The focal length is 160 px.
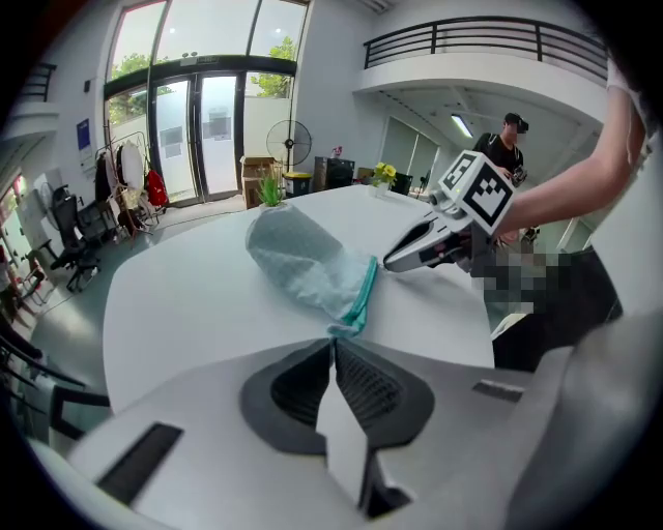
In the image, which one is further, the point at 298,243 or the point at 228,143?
the point at 228,143

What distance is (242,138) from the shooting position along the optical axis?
6.800 feet

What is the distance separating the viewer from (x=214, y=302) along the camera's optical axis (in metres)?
0.160

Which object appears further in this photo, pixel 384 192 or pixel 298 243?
pixel 384 192

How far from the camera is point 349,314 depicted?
0.156 meters

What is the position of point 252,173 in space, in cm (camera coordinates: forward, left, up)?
(220.6, 132.2, 146.9)

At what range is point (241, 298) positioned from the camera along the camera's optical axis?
0.172m

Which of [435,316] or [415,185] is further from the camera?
[415,185]

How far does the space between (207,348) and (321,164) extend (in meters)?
2.925

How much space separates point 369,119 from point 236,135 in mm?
2708

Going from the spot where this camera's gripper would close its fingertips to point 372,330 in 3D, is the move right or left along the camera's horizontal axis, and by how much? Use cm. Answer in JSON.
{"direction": "right", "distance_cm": 3.6}

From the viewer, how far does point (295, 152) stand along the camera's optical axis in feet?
8.011

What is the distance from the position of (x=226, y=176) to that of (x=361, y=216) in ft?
10.327

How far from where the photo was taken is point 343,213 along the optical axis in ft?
1.443

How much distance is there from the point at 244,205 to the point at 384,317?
2.857 m

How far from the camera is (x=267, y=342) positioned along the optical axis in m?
0.136

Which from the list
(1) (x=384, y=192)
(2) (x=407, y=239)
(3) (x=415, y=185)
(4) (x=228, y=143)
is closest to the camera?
(2) (x=407, y=239)

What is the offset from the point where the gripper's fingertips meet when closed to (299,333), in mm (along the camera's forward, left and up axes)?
(39, 41, -20)

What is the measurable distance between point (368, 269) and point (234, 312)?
18.0 centimetres

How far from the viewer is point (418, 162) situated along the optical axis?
4.027 meters

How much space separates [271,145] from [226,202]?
1307mm

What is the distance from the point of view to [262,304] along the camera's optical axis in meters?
0.170

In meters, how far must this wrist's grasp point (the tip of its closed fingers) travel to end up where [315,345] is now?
0.024

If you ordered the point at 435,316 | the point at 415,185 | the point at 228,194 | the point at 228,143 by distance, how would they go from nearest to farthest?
1. the point at 435,316
2. the point at 228,143
3. the point at 228,194
4. the point at 415,185

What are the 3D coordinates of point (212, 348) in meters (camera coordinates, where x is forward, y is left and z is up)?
(0.119, 0.117, -0.085)

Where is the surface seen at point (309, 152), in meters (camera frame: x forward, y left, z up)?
(2.541, 0.429, 2.046)

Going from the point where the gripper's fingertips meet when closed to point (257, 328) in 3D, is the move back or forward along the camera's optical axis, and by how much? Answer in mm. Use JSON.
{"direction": "forward", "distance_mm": 36}
